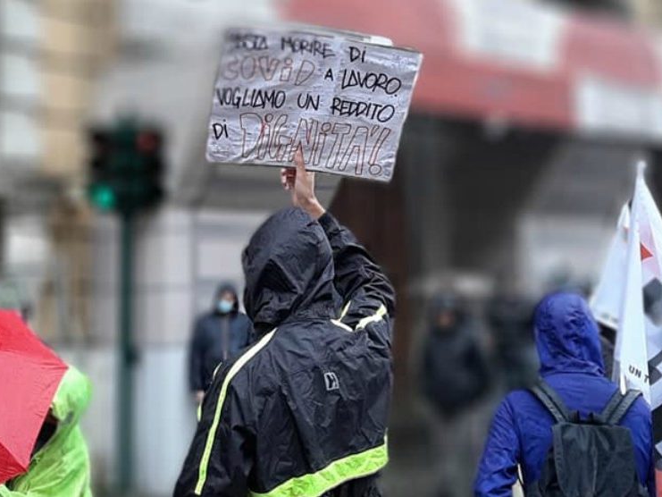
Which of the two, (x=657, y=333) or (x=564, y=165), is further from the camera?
(x=564, y=165)

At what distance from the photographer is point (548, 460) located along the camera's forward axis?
3.82 m

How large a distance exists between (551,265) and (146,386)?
6.83m

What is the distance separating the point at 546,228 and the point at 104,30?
6.96 m

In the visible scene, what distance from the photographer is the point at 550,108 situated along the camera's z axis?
12293 mm

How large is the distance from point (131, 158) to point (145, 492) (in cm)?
291

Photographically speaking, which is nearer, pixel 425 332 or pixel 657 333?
pixel 657 333

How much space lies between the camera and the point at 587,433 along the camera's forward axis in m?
3.79

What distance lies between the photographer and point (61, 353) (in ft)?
30.3

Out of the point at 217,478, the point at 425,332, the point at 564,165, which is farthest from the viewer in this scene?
the point at 564,165

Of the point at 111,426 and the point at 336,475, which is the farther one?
the point at 111,426

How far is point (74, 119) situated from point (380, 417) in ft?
22.9

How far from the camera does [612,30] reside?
45.8ft

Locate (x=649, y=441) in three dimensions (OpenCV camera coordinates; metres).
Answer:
(1.14, 0.69, 3.96)

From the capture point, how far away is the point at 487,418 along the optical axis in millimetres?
11606

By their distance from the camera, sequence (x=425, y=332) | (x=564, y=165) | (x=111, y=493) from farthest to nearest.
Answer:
(x=564, y=165)
(x=425, y=332)
(x=111, y=493)

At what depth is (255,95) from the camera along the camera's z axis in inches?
162

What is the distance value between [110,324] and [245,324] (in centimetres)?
408

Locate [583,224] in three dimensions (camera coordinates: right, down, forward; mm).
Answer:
(3496, -328, 15164)

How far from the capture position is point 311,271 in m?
3.50

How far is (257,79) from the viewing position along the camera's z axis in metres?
4.12

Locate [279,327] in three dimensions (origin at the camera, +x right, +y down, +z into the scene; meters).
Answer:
(-0.16, 0.25, 3.43)

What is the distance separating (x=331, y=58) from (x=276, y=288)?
106 cm
